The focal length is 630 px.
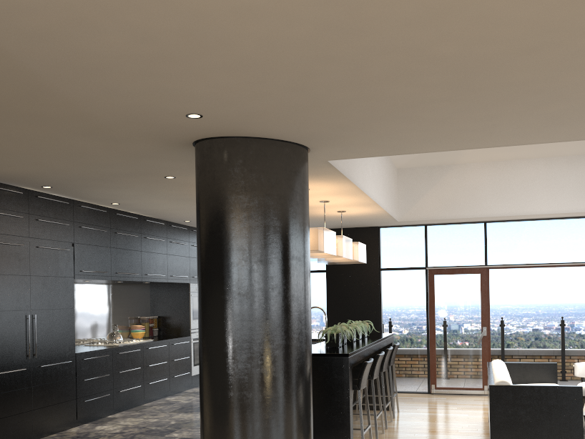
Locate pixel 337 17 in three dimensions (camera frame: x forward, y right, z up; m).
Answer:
(2.67, 0.18, 0.81)

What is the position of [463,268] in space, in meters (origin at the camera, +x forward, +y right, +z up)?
(9.92, 2.71, -0.77)

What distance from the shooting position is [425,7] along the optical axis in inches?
102

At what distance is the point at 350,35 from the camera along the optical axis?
2845mm

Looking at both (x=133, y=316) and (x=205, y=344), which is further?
(x=133, y=316)

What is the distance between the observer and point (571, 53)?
3085 millimetres

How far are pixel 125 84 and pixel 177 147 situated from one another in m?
1.40

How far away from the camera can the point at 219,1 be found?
252 cm

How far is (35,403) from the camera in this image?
6161 mm

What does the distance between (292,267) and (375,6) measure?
235 centimetres

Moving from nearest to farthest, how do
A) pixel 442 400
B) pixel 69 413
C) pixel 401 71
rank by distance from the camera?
pixel 401 71 → pixel 69 413 → pixel 442 400

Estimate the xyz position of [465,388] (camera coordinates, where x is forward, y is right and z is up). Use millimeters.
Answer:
(9693, 2726, -2657)

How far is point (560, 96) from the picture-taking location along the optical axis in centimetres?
374

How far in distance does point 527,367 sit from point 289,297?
433cm

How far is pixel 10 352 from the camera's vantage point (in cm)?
591

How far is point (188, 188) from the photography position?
258 inches

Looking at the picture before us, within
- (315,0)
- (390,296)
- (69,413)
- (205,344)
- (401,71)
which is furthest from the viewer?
(390,296)

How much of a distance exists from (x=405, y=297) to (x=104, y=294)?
186 inches

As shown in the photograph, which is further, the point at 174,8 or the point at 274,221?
the point at 274,221

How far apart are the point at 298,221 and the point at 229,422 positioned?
1.53 metres

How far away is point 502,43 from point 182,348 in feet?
24.1

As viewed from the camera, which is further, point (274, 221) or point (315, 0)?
point (274, 221)

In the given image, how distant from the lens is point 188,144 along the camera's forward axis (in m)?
4.71
